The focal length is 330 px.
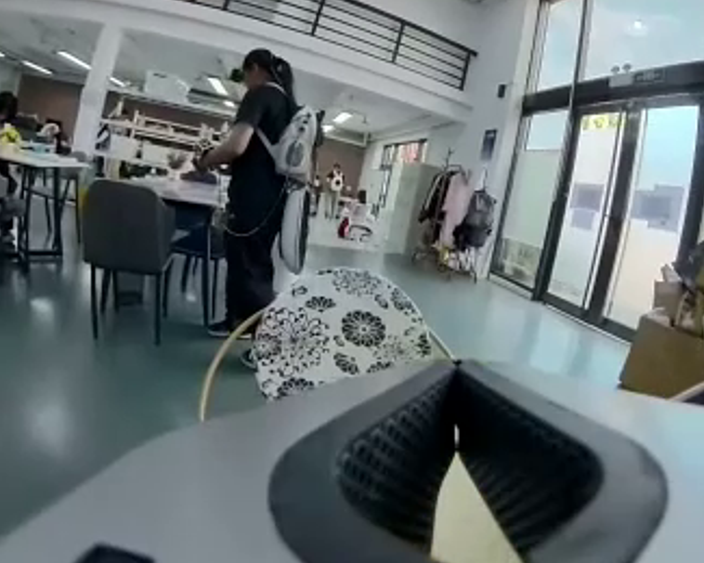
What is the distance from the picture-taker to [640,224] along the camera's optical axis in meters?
2.277

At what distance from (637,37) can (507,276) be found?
10.922 ft

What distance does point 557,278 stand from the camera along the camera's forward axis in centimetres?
326.0

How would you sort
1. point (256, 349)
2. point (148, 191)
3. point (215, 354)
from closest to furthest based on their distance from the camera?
point (256, 349)
point (148, 191)
point (215, 354)

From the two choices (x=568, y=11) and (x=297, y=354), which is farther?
(x=568, y=11)

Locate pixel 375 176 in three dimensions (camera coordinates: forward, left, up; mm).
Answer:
(6208, -414, 2035)

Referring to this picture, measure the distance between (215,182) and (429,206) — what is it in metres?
2.652

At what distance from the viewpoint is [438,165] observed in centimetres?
506.3

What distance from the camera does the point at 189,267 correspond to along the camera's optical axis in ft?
7.995

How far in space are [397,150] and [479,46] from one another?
7.999ft

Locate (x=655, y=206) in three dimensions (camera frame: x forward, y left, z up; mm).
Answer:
(2110, -2724, 562)

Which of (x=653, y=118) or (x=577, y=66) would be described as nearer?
(x=653, y=118)

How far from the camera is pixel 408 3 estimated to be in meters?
3.774

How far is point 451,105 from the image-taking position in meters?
4.368

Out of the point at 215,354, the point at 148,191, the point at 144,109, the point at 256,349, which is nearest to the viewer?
the point at 256,349

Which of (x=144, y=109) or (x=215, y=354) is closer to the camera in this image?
(x=215, y=354)

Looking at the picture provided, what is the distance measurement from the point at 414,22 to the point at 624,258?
4428 mm

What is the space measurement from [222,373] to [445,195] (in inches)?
134.12

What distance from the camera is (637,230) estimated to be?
2.305 m

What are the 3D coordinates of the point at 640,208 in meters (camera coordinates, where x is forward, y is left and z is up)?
(2.269, -2.684, 0.575)

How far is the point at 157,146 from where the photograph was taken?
12.458 ft

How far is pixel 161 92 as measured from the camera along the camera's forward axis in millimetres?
3571

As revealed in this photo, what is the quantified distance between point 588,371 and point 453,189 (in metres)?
2.795
